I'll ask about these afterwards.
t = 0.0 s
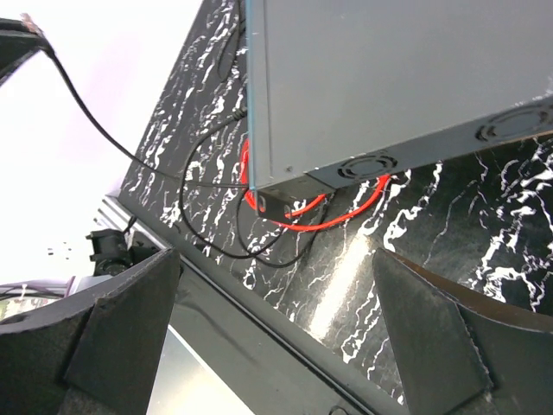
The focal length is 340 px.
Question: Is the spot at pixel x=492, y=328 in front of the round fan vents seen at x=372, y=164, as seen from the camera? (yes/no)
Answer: yes

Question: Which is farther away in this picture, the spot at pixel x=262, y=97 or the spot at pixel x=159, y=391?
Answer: the spot at pixel x=159, y=391

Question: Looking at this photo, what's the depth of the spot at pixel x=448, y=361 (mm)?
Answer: 84 mm

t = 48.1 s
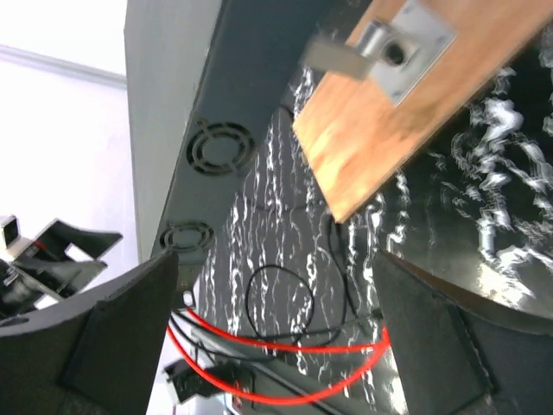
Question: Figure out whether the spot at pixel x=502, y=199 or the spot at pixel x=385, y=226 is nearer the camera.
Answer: the spot at pixel x=502, y=199

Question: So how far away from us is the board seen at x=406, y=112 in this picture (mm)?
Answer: 420 mm

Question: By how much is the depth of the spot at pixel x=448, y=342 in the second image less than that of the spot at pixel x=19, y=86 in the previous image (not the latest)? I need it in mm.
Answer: 627 mm

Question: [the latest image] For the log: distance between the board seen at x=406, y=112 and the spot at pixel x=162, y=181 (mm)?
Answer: 329 mm

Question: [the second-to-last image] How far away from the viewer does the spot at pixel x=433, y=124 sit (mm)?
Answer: 172 mm

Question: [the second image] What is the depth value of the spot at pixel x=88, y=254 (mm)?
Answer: 601 mm

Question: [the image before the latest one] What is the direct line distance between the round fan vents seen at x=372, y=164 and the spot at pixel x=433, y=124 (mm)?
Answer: 44 mm

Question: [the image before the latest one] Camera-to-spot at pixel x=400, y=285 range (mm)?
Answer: 117 mm

